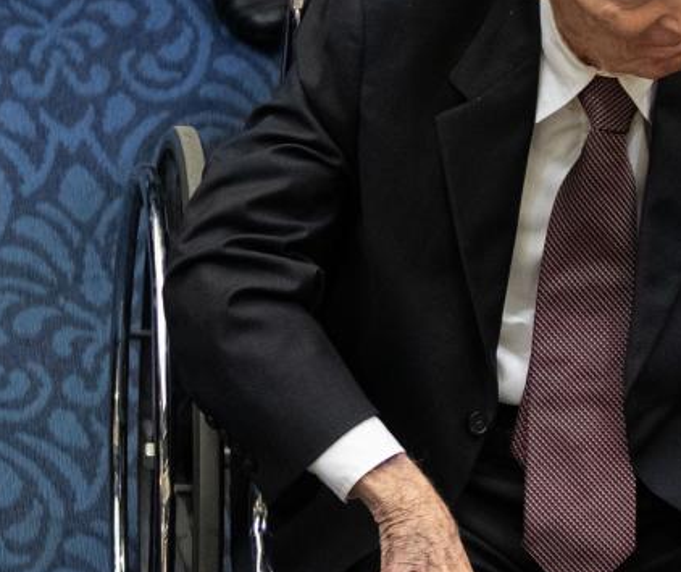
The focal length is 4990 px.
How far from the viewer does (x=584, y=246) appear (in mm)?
5152

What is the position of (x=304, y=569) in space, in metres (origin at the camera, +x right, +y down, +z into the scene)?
(-0.04, 0.30, 5.22)

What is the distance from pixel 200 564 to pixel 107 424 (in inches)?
61.8

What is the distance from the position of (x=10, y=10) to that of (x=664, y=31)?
2.96m

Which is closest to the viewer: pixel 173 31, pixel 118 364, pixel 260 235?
pixel 260 235

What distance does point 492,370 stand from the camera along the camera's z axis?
5161 millimetres

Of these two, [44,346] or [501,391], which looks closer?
[501,391]

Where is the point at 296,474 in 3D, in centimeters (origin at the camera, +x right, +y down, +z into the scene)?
(-4, 19, 495)

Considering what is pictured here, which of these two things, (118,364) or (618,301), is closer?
(618,301)

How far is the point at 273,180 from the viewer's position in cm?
506

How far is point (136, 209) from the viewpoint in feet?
20.7

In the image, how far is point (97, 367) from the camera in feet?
22.8

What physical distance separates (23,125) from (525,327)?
2312 millimetres

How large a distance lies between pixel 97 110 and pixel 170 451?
2.10 meters

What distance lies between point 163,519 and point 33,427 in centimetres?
136

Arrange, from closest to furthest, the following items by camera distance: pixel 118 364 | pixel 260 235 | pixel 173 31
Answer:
pixel 260 235 < pixel 118 364 < pixel 173 31

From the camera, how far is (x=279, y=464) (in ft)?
16.3

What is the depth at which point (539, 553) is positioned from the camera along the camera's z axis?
5204 mm

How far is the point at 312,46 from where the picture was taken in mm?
5101

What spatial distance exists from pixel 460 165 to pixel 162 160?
0.90 metres

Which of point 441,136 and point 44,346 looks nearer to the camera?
point 441,136

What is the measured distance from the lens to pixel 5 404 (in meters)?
6.86

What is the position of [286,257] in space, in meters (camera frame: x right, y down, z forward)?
(-0.05, -0.03, 5.06)
